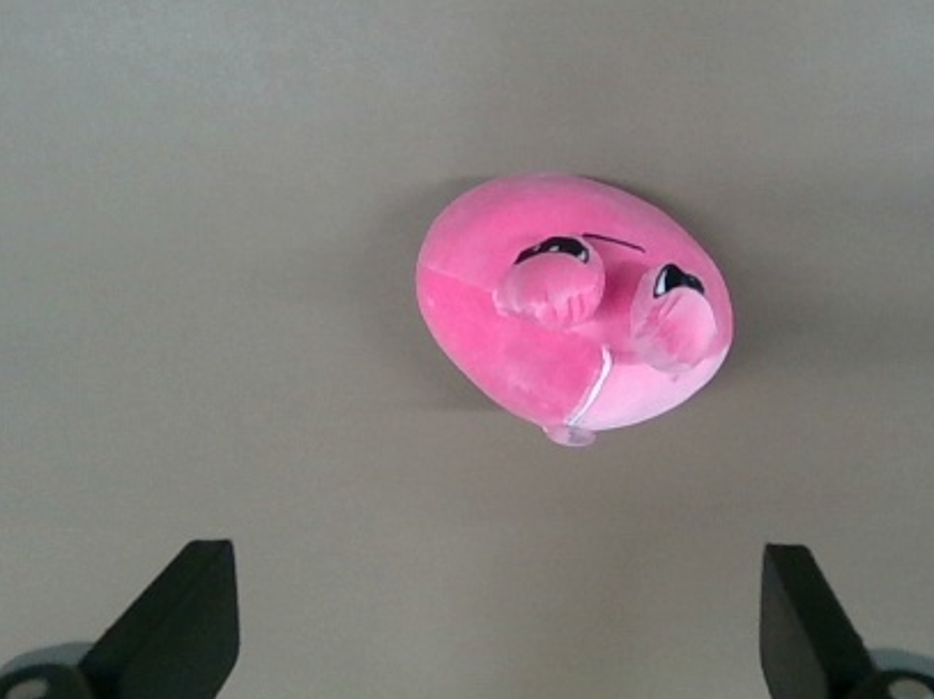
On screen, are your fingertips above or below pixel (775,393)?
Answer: Below
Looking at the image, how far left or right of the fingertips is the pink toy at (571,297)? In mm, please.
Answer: Right 18 millimetres
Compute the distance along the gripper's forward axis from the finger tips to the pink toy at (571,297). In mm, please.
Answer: 262 millimetres
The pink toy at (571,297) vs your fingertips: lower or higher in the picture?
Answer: Higher
